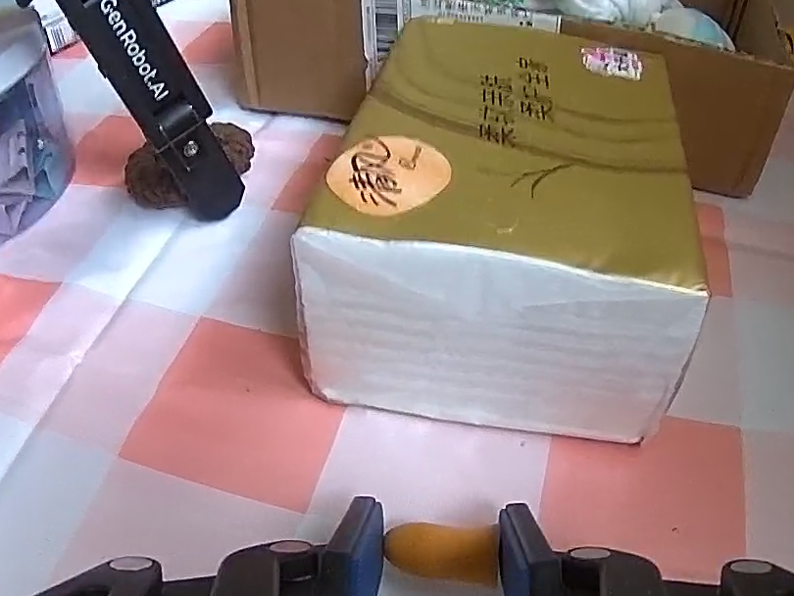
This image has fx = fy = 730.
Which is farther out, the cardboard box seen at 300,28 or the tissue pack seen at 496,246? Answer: The cardboard box sits farther back.
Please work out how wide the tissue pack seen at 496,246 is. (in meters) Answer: Somewhere near 0.092 meters.
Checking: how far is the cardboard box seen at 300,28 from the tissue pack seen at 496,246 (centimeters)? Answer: Close to 16.7 centimeters.
